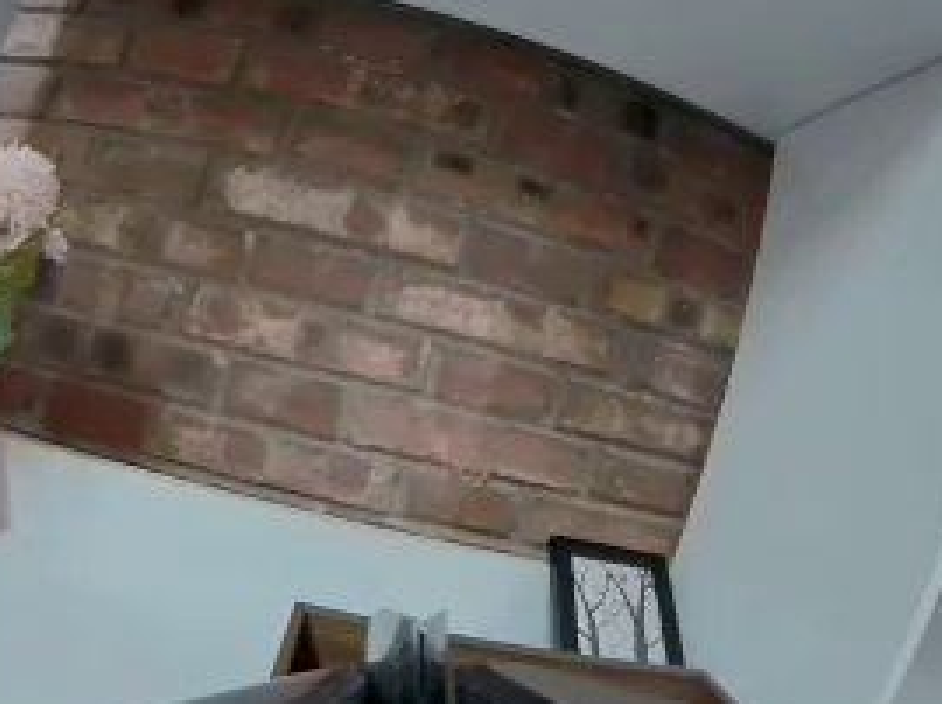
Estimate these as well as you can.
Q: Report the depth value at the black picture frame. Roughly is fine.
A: 42 centimetres.
